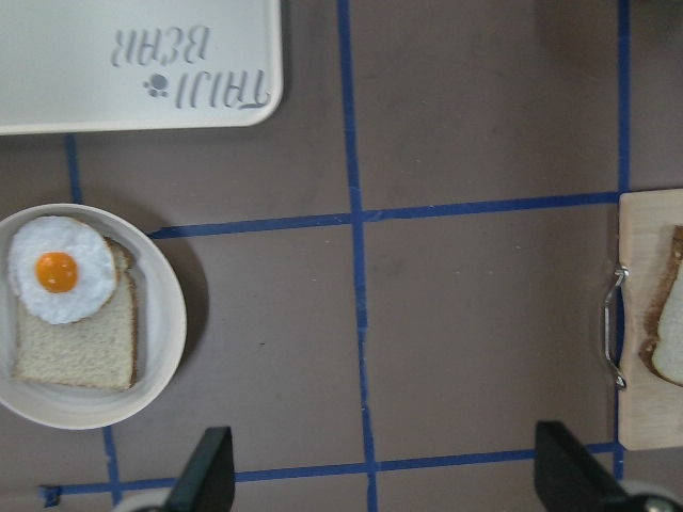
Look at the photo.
[request] If an object at the centre and the fried egg seen at (60, 261) were listed from left to right, would the fried egg seen at (60, 261) be listed before or after the centre object? Format: JSON
[reply] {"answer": "before"}
[request] Is the fried egg seen at (60, 261) neither left of the centre nor in the exact middle of the photo? Format: JSON
[reply] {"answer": "no"}
